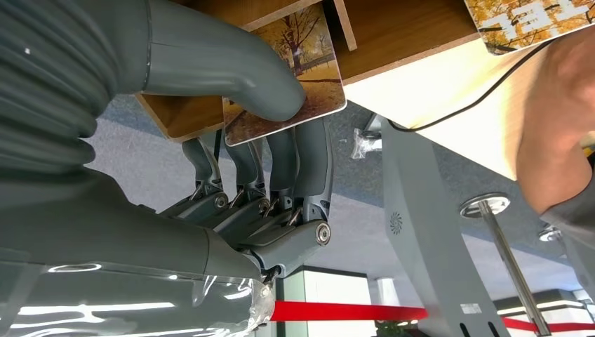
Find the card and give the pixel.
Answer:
(319,78)

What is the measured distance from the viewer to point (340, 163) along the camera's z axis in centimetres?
180.1

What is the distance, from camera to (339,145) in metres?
1.663

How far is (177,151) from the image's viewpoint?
1.605 m

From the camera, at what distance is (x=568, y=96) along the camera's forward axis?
0.266m

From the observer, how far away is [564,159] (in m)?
0.354

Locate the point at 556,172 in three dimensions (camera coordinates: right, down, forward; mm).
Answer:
(326, 0, 375)

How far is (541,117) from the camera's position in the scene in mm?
323

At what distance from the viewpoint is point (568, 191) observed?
1.311 feet

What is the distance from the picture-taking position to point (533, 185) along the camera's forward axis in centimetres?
41.5

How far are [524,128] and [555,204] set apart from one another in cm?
13.5

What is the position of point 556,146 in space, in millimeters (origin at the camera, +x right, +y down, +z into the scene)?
(289, -29, 333)
